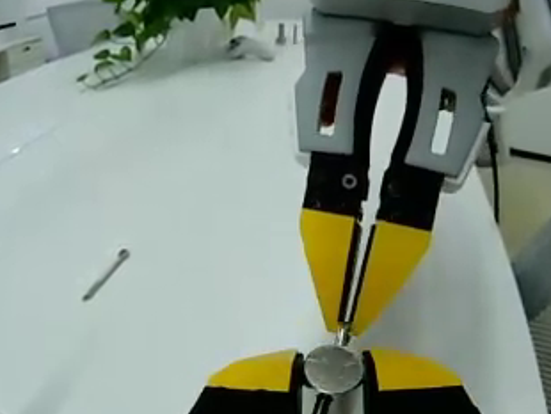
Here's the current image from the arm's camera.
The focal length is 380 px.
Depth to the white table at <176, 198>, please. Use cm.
Around 32.5 cm.
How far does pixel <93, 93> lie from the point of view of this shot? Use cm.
Around 64.5 cm.
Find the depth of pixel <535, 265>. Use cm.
Around 22.3 cm.
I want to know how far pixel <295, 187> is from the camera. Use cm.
Around 33.8 cm.
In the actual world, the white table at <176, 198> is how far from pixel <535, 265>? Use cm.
Around 29.6 cm.
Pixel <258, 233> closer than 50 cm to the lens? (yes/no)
Yes.
